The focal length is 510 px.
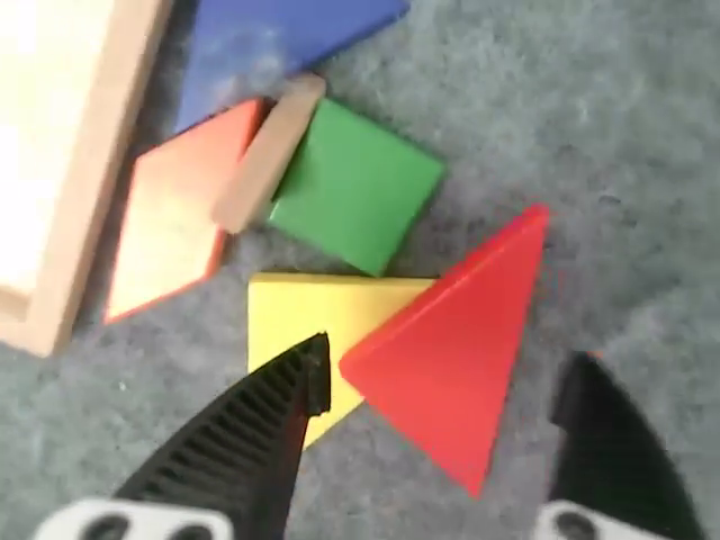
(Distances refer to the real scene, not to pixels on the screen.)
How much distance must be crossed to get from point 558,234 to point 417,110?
0.05m

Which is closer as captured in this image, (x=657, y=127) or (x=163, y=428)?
(x=657, y=127)

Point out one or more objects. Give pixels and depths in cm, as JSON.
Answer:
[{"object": "red triangle", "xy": [461, 333], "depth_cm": 13.5}]

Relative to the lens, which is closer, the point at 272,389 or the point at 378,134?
the point at 272,389

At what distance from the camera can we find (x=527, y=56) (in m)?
0.13

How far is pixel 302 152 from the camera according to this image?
0.13m

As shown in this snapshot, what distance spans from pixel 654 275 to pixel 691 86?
2.04 inches

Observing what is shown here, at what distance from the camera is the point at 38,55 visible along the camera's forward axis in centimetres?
12.5

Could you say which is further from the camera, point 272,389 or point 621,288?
point 621,288

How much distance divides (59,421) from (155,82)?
0.356 ft

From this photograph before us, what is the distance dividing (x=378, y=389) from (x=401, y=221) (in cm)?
4.7

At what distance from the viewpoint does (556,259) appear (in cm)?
14.7

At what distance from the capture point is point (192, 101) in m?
0.12

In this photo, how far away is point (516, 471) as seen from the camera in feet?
0.55

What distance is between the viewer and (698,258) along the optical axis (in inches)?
5.77

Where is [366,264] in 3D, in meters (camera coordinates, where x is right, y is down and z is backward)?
(-0.001, -0.001, -0.138)

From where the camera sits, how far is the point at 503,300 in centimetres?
13.3

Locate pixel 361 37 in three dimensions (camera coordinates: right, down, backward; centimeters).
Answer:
(-0.2, -5.8, -12.6)
